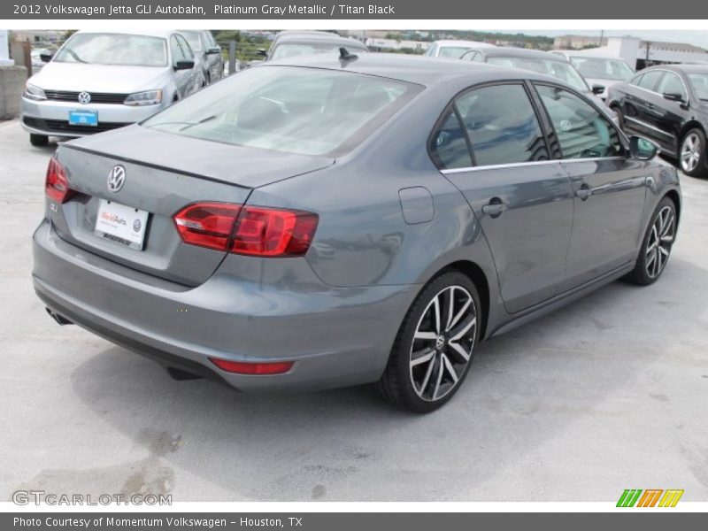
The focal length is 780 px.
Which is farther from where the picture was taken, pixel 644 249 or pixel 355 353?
pixel 644 249

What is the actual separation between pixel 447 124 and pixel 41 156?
7.30 m

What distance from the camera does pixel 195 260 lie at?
2.92 m

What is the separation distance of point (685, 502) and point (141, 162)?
2543mm

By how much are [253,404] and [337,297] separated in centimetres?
91

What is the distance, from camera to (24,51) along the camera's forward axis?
15.9m

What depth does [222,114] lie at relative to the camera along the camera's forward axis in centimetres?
375

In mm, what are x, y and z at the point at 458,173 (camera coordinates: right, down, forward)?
(479, -419, 3557)

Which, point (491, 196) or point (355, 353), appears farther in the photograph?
point (491, 196)

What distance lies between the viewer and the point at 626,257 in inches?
204

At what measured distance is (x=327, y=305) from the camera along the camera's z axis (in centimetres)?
295

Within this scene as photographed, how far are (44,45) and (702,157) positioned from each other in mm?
47939

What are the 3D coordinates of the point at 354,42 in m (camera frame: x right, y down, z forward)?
(0.01, -4.03, 14.03)

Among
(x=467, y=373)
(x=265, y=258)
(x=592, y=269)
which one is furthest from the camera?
(x=592, y=269)

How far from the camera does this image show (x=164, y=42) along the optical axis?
10938 millimetres

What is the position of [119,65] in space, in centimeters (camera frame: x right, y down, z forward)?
(-308, -262, 1020)

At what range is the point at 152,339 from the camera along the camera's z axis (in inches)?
118

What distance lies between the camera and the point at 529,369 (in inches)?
165

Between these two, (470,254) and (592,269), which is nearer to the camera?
(470,254)

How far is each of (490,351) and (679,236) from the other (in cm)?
388

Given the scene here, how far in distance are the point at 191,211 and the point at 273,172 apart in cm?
35

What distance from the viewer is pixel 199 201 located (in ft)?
9.48

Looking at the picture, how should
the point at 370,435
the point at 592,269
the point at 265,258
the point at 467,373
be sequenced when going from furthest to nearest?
the point at 592,269 > the point at 467,373 > the point at 370,435 > the point at 265,258
